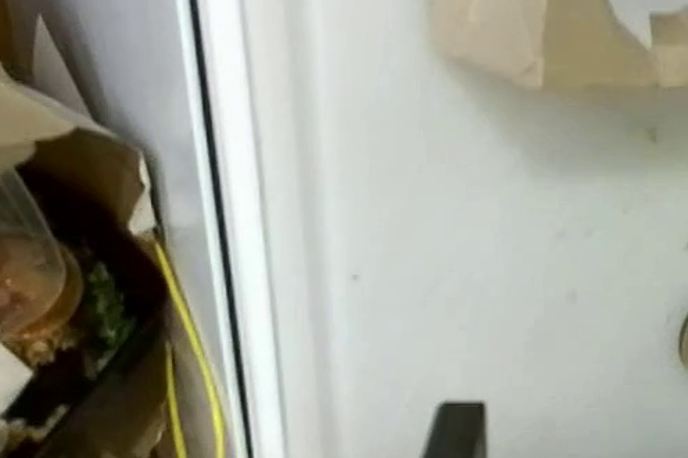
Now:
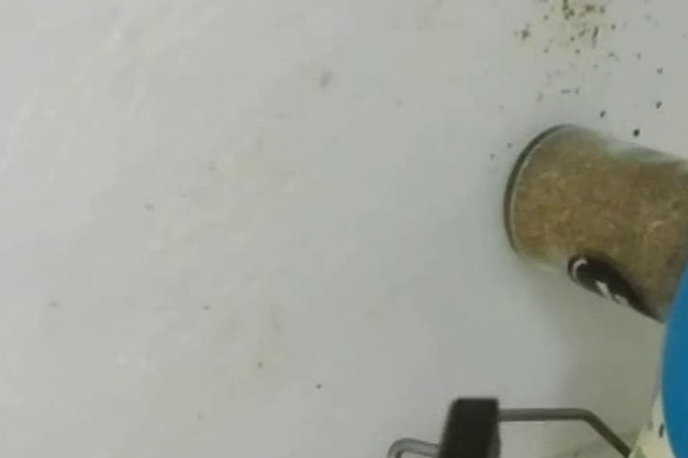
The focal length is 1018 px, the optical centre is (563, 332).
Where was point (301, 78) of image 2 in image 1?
[561, 299]
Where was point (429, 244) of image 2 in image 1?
[633, 372]
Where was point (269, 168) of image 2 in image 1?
[544, 348]
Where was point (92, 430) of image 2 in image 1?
out of view
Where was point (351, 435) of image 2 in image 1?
out of view
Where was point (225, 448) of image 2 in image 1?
out of view
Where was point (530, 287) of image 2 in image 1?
out of view
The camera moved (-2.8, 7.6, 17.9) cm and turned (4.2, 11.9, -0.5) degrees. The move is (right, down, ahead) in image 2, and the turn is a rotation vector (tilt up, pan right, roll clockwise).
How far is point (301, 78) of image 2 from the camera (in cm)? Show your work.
Match in image 1: (561, 299)
Lens distortion: small
With the camera's turn undone = (561, 299) rotated by (-4.2, -11.9, 0.5) degrees = (346, 373)
Parallax in y = 373 - 78 = 295 px
Pixels from centre = 373 - 332 = 41 px
Depth = (focal length · move down - pixels from centre · move ahead) / parallax = (1018 · 7.6 - 41 · 17.9) / 295 = (7736.8 - 733.9) / 295 = 7002.9 / 295 = 23.7 cm
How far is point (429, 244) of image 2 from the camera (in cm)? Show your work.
Match in image 1: (633, 372)
Lens distortion: small
With the camera's turn undone = (633, 372) rotated by (-4.2, -11.9, 0.5) degrees = (420, 448)
Parallax in y = 448 - 244 = 204 px
Pixels from centre = 448 - 332 = 116 px
Depth = (focal length · move down - pixels from centre · move ahead) / parallax = (1018 · 7.6 - 116 · 17.9) / 204 = (7736.8 - 2076.4) / 204 = 5660.4 / 204 = 27.7 cm
